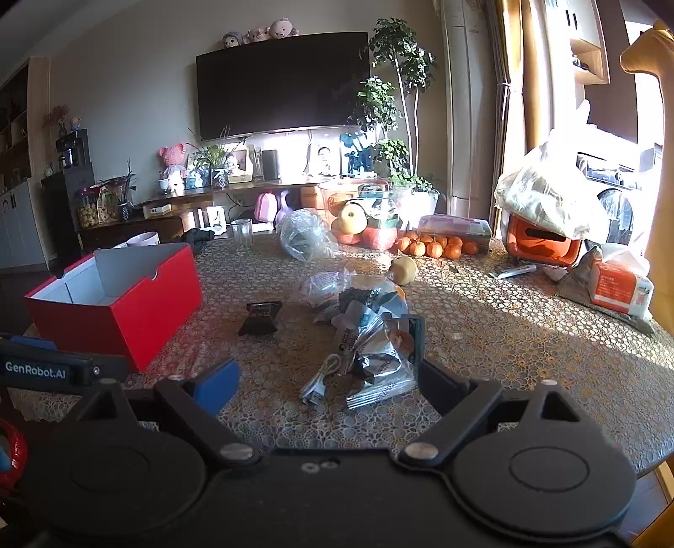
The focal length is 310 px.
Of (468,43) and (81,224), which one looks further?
(81,224)

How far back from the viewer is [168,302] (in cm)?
43.4

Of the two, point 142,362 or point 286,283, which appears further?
point 286,283

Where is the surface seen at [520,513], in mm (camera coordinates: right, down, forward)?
(31, 37, 35)

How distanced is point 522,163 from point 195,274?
69.8 cm

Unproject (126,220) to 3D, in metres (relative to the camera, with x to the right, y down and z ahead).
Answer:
(-1.563, -0.517, 1.998)

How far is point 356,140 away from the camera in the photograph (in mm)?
1968

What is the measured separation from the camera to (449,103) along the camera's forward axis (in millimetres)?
1537

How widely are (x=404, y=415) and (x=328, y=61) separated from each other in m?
2.080

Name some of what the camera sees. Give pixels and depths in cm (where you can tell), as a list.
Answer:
- white coiled cable (320, 380)
- tissue pack (619, 289)
- dark snack packet (261, 318): 43.1 cm

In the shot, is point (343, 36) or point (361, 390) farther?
point (343, 36)

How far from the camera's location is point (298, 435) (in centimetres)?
28.5

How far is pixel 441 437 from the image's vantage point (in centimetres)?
6.1

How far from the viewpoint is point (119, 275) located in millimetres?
545

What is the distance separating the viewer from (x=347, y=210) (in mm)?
680

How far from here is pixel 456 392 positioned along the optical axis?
9.4 centimetres

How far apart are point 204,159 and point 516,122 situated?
2.031 m

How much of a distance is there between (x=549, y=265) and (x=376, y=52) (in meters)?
1.640
